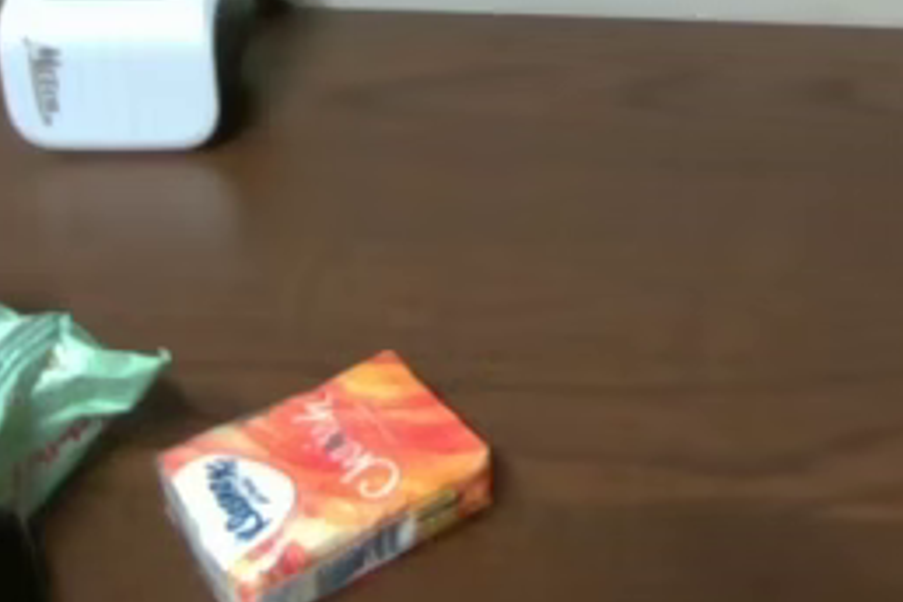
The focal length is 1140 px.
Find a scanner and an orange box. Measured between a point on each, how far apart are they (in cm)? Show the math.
Scanner: pixel (124, 8), depth ≈ 45.8 cm
Orange box: pixel (327, 484), depth ≈ 28.7 cm
Gap in the image plane ≈ 19.2 cm
Depth gap = 45.8 - 28.7 = 17.1 cm
Distance = √(gap in the image plane² + depth gap²) = √(19.2² + 17.1²) = 25.7 cm
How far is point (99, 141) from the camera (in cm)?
47.5
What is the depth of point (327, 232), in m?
0.432
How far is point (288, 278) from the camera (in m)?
0.407
